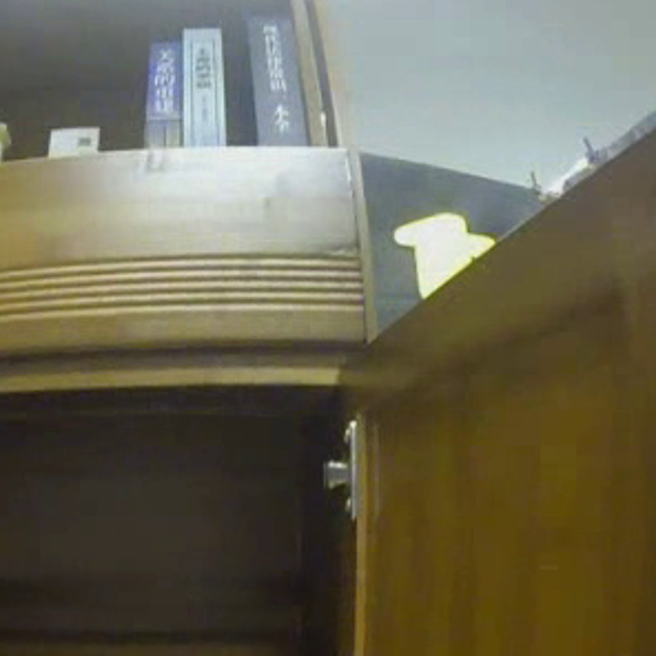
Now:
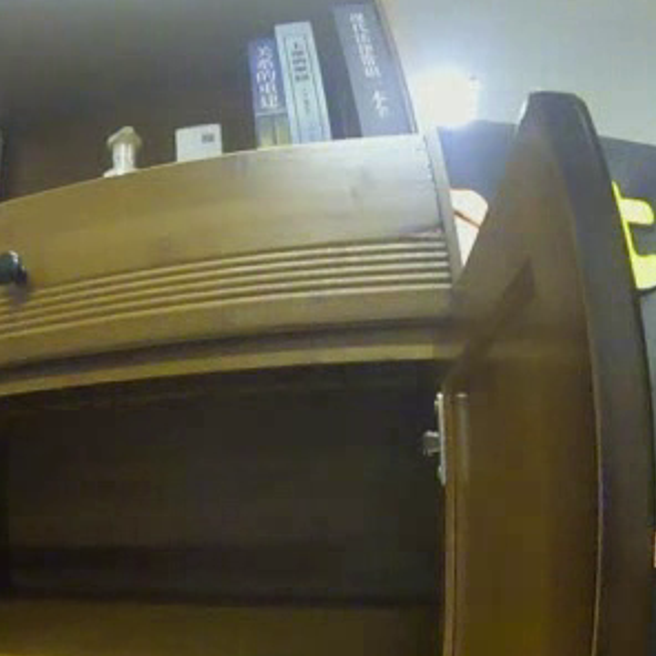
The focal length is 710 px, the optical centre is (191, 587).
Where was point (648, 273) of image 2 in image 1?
hidden
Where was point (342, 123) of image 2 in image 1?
[239, 134]
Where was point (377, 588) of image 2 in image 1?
[228, 625]
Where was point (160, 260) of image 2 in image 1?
[44, 260]
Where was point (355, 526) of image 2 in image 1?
[200, 559]
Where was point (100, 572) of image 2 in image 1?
out of view
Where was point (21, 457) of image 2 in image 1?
out of view
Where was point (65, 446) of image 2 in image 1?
out of view
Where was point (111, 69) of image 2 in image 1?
out of view
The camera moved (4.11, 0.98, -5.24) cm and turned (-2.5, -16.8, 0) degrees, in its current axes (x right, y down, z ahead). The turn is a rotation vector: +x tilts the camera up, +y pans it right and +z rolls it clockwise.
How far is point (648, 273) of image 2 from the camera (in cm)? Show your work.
In image 1: hidden, so can't triangulate
Depth ≈ 97.6 cm
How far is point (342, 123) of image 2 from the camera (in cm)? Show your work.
In image 1: (239, 134)
Lens distortion: too large to triangulate
Depth ≈ 46.6 cm
